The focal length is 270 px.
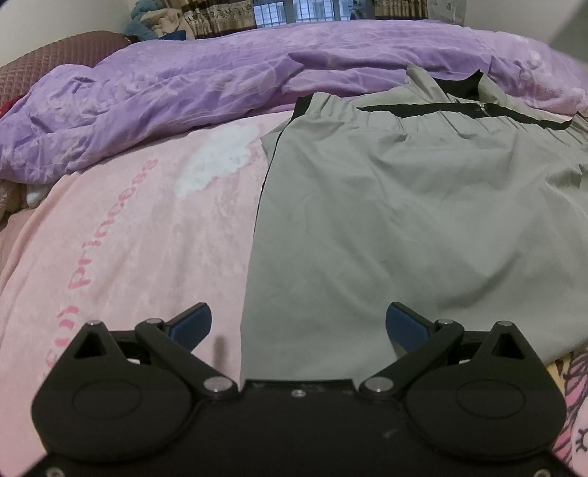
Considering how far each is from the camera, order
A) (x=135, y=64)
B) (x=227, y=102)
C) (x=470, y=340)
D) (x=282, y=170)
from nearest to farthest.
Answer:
(x=470, y=340), (x=282, y=170), (x=227, y=102), (x=135, y=64)

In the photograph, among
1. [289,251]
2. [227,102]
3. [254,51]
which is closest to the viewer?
[289,251]

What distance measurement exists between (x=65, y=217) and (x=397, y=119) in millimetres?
457

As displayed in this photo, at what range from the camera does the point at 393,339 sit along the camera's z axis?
0.14 meters

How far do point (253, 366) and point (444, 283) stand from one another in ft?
0.39

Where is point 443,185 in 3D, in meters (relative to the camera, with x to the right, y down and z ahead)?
(0.110, -0.042, 0.191)

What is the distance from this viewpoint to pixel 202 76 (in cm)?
40.3

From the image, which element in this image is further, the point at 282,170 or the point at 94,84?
the point at 94,84

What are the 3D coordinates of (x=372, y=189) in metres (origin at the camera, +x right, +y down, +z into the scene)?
(0.049, -0.035, 0.184)

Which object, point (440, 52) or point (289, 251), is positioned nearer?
point (289, 251)

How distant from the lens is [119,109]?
364 millimetres

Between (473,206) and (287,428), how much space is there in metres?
0.20

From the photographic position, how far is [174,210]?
25.5 centimetres

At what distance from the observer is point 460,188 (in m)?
0.19

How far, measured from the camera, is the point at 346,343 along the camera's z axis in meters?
0.14

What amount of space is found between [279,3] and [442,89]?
10.777 feet

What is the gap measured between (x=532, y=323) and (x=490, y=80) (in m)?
0.38

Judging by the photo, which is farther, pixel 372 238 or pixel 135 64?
pixel 135 64

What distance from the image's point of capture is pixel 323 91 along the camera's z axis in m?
0.36

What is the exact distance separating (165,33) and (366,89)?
1.98 meters

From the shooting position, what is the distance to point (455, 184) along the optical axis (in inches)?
7.48

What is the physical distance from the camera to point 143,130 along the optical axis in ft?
1.18

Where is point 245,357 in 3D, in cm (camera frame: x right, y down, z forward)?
(-3.1, 6.5, 14.2)
